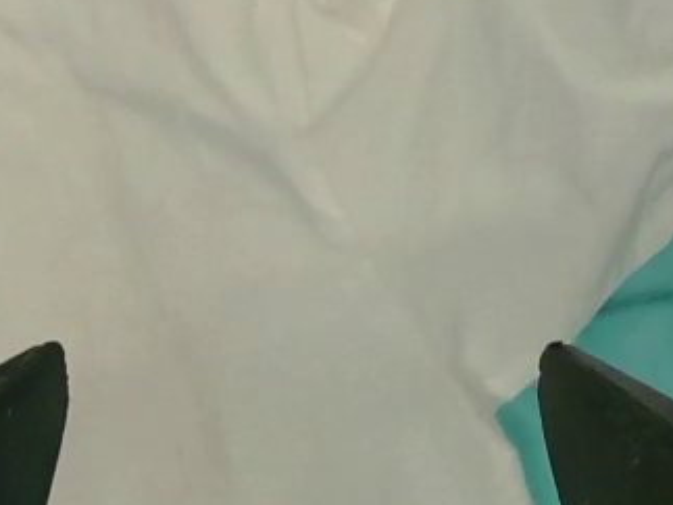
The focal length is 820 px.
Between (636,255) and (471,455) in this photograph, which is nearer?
(471,455)

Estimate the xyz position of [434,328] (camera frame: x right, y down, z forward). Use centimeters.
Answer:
(4.3, 3.4, 36.4)

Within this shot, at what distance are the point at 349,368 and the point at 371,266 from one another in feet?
0.152

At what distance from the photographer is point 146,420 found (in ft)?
1.162

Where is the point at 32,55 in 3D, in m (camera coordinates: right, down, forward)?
(-0.137, -0.088, 0.364)

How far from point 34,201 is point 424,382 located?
7.42 inches

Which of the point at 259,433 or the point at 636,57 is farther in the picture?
the point at 636,57

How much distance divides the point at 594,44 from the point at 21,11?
0.262 meters

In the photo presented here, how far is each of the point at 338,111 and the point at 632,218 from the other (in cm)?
14.2

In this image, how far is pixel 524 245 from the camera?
1.221 ft

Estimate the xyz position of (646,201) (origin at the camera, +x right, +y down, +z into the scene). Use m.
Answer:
(0.141, -0.023, 0.378)

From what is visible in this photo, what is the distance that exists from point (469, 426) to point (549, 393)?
20.6cm

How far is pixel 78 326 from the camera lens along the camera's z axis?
0.355 m

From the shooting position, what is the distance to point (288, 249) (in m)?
0.365

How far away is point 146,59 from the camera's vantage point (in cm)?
36.7

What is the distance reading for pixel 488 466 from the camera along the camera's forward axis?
342 millimetres

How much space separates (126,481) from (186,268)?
0.315 feet

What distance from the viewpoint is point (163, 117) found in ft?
1.199

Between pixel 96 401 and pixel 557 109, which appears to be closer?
pixel 96 401

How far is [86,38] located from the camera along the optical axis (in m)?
0.366

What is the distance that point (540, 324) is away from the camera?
35.7 cm
